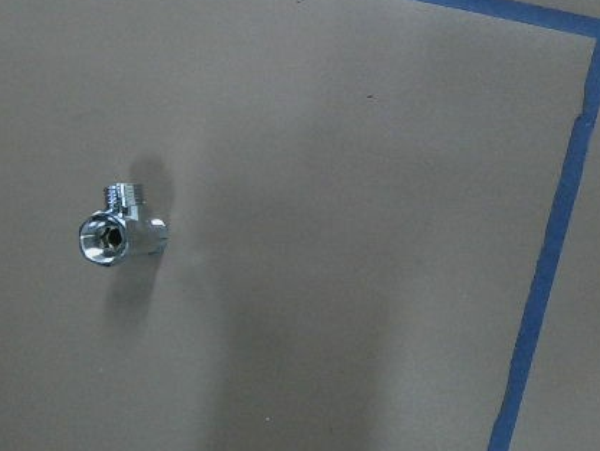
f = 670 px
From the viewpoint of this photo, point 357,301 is 354 millimetres away.
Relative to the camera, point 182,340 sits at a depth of 372 millimetres.
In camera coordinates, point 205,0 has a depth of 365 millimetres.
